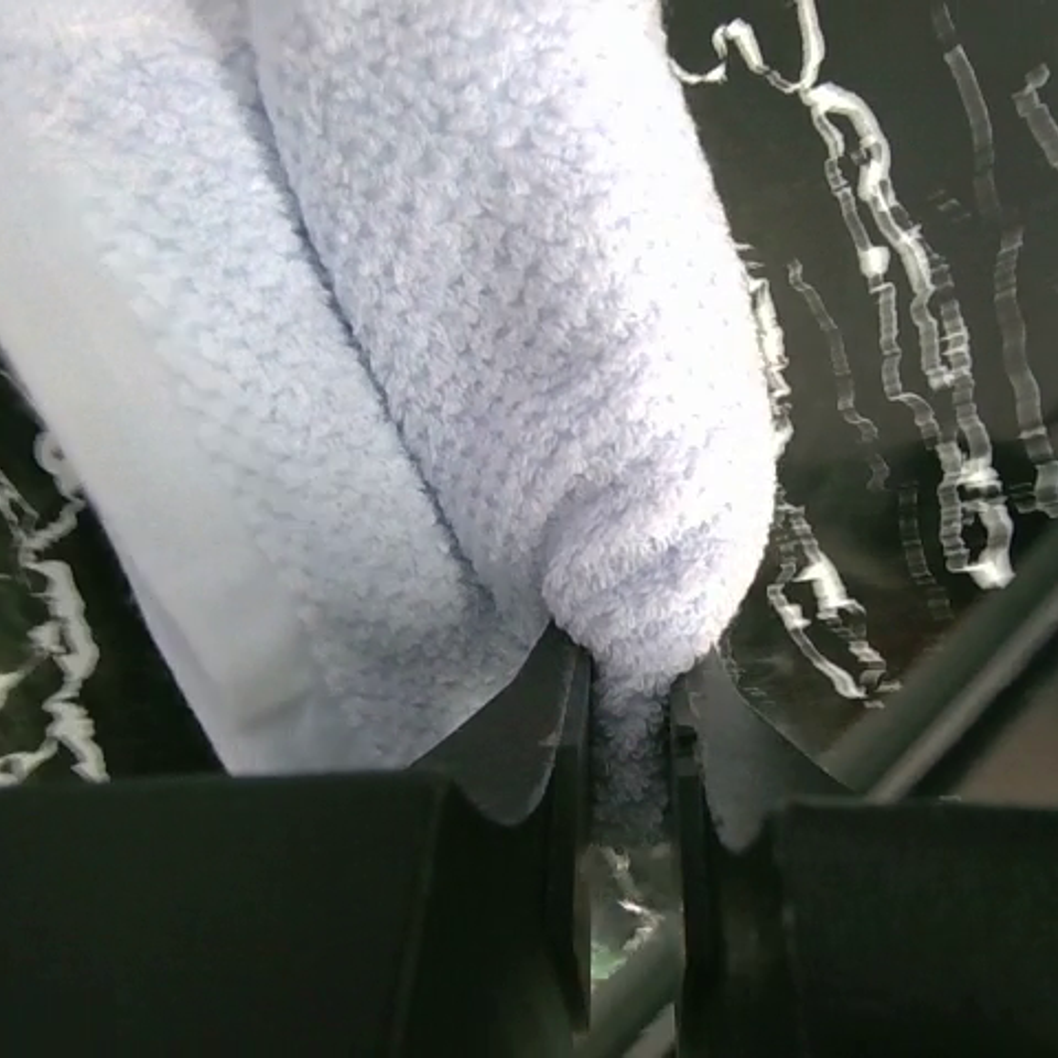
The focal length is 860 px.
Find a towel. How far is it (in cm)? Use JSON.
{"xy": [446, 424], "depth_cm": 12.0}
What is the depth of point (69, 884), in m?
0.032
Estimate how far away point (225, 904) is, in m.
0.031
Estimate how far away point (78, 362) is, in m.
0.102
